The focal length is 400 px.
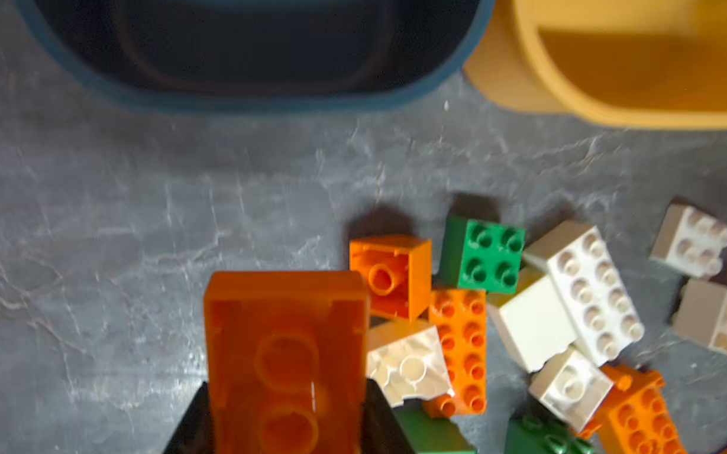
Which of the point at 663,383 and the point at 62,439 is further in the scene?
the point at 663,383

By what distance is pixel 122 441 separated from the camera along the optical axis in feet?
0.63

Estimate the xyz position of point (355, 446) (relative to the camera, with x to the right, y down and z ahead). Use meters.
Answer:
(-0.003, 0.040, 0.086)

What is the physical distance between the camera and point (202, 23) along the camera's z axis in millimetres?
168

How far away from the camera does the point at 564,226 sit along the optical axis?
24.5 centimetres

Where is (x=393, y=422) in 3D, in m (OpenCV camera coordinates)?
(0.005, 0.036, 0.086)

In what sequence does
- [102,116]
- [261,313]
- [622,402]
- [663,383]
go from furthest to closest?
[663,383], [622,402], [102,116], [261,313]

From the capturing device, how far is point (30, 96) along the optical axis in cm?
15.2

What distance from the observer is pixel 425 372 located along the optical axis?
21.1 centimetres

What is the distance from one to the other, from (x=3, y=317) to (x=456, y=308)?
8.75 inches

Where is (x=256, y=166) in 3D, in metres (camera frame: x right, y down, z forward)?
(-0.054, -0.028, 0.191)

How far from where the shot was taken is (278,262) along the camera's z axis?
203 millimetres

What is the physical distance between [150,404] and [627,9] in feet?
1.05

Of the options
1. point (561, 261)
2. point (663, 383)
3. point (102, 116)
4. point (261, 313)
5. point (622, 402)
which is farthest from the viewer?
point (663, 383)

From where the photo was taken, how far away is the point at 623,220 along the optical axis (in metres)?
0.26

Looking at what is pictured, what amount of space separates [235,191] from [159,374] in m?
0.09

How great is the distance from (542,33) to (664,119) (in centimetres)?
7.9

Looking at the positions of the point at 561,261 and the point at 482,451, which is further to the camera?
the point at 482,451

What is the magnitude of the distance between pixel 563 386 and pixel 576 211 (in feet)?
0.29

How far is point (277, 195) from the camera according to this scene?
19.7 centimetres

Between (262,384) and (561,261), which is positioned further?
(561,261)

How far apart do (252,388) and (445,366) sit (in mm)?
150

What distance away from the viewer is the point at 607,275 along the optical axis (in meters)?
0.24
